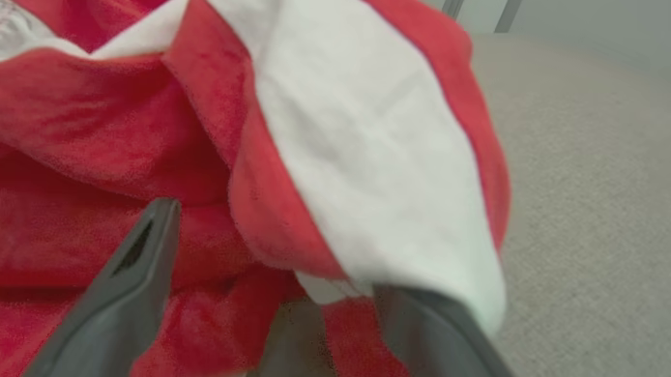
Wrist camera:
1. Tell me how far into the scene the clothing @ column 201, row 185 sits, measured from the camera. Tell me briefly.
Around 13.2 cm.
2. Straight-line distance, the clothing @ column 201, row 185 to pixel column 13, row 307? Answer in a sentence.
I get 7.0 cm.
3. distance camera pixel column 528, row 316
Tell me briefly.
Roughly 21.4 cm.
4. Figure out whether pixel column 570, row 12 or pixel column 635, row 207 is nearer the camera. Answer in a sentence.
Pixel column 635, row 207 is closest.
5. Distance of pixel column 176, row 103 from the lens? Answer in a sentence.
That's 12.0 cm.
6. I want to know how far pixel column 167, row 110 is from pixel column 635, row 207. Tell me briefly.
Estimated: 30.5 cm.
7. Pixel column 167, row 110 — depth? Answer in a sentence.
It's about 11.9 cm away.
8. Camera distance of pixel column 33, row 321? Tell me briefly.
Close to 13.1 cm.
